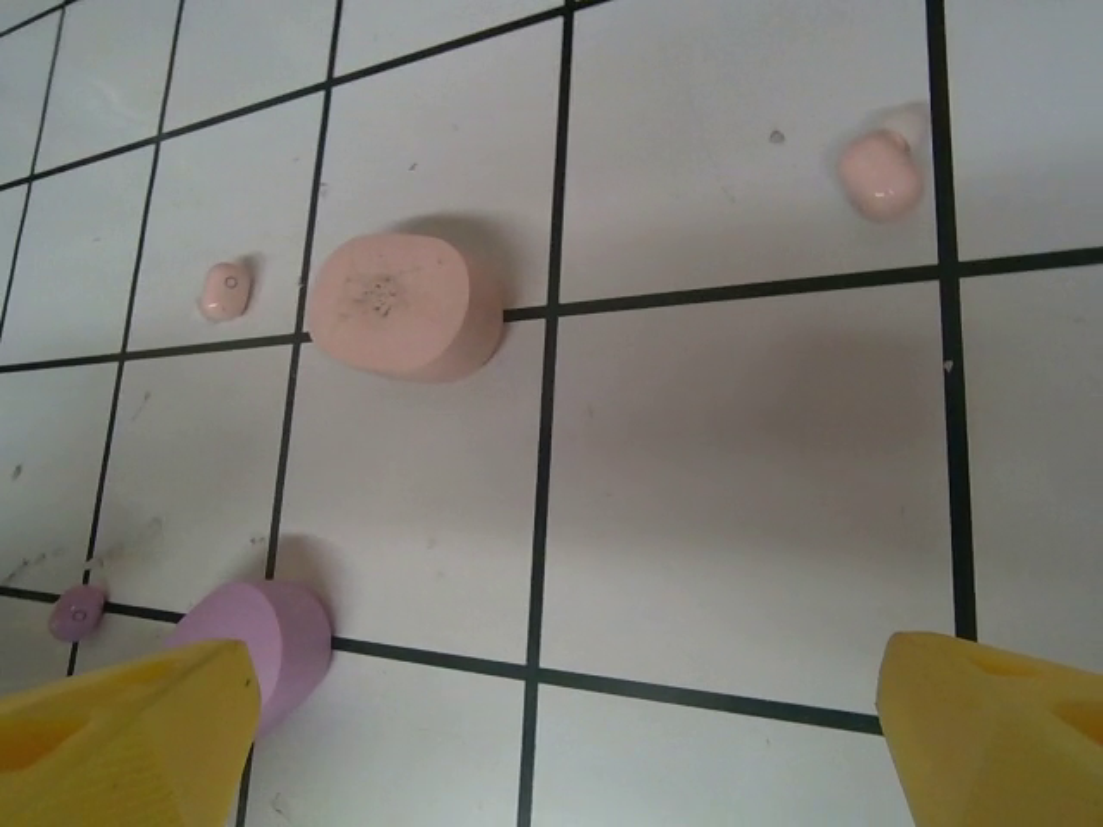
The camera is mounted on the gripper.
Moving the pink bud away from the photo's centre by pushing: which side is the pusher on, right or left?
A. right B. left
B. left
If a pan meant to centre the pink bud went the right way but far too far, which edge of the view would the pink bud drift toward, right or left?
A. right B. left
B. left
